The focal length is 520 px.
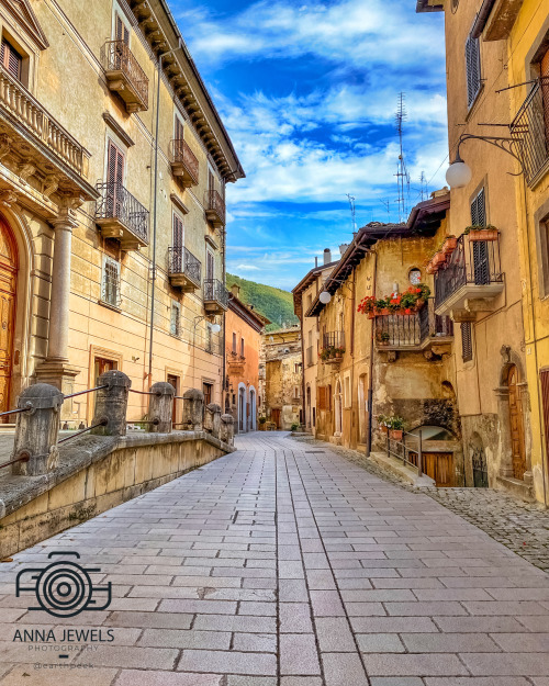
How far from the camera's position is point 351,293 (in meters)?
20.8

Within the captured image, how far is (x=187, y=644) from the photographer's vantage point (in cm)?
318

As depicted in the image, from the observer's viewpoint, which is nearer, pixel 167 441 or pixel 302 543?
pixel 302 543

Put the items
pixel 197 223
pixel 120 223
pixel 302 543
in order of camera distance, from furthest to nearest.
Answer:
pixel 197 223 → pixel 120 223 → pixel 302 543

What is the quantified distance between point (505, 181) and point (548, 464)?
210 inches

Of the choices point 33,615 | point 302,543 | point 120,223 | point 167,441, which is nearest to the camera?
point 33,615

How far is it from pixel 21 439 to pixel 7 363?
234 inches

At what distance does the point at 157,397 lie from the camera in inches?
399

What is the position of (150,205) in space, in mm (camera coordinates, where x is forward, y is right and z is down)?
(17219, -4071, -4524)

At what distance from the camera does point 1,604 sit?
12.4ft

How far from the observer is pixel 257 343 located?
43938 mm

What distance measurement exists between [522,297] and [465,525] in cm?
438

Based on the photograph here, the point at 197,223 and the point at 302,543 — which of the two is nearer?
the point at 302,543

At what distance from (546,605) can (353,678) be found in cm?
197

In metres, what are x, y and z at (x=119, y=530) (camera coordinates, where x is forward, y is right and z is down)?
(6.10, -1.81, 2.19)

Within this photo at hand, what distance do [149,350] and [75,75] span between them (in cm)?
810

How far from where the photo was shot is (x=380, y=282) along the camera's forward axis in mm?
17516

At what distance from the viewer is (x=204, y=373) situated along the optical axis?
78.0 ft

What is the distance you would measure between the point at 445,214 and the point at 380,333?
4124 millimetres

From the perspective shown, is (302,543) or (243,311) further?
(243,311)

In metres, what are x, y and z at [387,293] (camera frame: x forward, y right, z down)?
(17.39, 3.75, -1.64)

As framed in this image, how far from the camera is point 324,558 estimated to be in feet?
16.9

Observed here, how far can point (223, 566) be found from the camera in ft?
15.8
